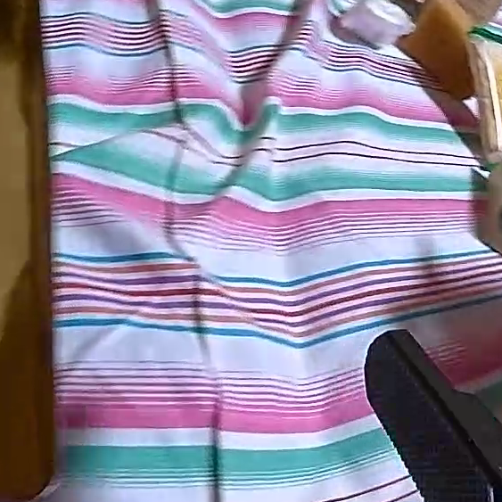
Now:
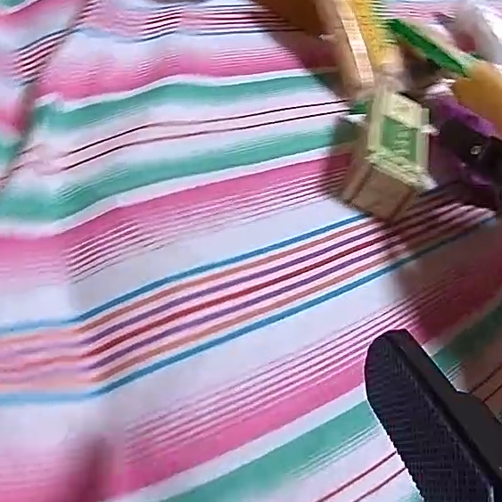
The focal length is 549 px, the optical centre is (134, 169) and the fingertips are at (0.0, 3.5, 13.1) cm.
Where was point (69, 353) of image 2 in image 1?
[284, 309]
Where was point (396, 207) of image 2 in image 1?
out of view
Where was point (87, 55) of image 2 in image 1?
[299, 72]
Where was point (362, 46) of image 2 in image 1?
[500, 117]
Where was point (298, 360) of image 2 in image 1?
[444, 348]
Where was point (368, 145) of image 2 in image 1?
out of view
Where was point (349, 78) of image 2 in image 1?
[487, 141]
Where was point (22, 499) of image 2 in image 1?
[249, 419]
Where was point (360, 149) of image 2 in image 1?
[494, 199]
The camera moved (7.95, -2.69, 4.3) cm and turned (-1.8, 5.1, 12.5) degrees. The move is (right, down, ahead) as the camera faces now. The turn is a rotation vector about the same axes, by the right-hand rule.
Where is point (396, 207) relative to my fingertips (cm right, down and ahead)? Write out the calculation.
Match in image 1: out of view, so can't triangulate
Depth ≈ 24.7 cm
Right of the camera ≈ 12.8 cm
Down from the camera ≈ 1.8 cm
Offset = (right, down, depth) - fingertips = (12.8, 1.8, 24.7) - (0.0, 3.5, 13.1) = (12.8, -1.7, 11.6) cm
Would closing now pinch that exact spot? no
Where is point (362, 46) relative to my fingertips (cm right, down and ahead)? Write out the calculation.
Match in image 1: (500, 117)
Lens distortion: too large to triangulate
Depth ≈ 30.4 cm
Right of the camera ≈ 13.7 cm
Down from the camera ≈ -7.4 cm
Offset = (right, down, depth) - fingertips = (13.7, -7.4, 30.4) - (0.0, 3.5, 13.1) = (13.7, -10.9, 17.3) cm
Would closing now pinch that exact spot? no
